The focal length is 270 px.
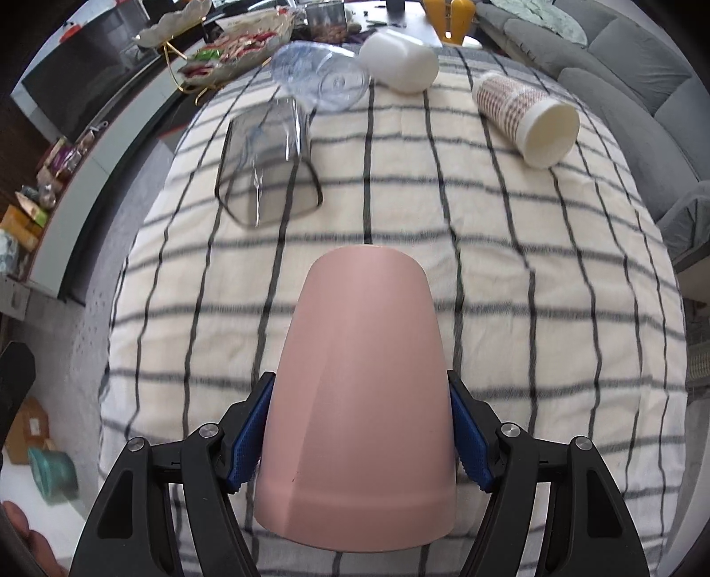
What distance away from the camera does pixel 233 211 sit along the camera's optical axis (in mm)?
197

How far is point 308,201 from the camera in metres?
0.191

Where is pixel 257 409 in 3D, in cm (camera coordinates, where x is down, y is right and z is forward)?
(3.6, -3.5, 8.5)

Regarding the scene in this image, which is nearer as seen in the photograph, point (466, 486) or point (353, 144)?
point (466, 486)

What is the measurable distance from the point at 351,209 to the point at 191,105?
2.135 feet

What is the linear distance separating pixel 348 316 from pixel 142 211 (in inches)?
53.83

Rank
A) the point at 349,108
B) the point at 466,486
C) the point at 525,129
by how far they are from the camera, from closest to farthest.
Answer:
the point at 466,486 → the point at 525,129 → the point at 349,108

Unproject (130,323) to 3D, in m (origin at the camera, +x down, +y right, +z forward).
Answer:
(0.016, -0.202, 0.179)

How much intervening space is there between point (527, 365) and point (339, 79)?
276mm

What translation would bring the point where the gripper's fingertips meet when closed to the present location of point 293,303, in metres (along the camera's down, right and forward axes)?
(-0.038, -0.042, 0.039)

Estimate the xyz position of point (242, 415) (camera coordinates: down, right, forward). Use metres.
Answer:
(0.037, -0.039, 0.080)

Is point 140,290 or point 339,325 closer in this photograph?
point 339,325

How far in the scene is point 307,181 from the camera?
19.8 cm

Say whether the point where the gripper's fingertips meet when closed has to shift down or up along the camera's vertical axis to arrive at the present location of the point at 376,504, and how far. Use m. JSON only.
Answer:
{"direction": "down", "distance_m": 0.016}

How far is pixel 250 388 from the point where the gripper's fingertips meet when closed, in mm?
74

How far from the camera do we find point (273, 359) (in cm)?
15.9

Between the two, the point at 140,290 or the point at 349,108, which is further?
the point at 349,108

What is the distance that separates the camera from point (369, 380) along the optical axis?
3.02 inches

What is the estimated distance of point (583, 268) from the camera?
6.10 inches

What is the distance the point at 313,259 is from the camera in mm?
177

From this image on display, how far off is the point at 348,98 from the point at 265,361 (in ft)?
0.807

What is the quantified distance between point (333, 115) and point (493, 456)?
0.289m

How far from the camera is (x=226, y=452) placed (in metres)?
0.065

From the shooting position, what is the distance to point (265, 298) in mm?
171

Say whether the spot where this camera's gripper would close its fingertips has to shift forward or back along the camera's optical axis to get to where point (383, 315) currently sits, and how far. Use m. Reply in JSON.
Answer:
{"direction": "back", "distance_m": 0.041}

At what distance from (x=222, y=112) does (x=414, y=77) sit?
9.47 inches

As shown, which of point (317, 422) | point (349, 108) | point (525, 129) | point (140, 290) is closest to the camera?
point (317, 422)
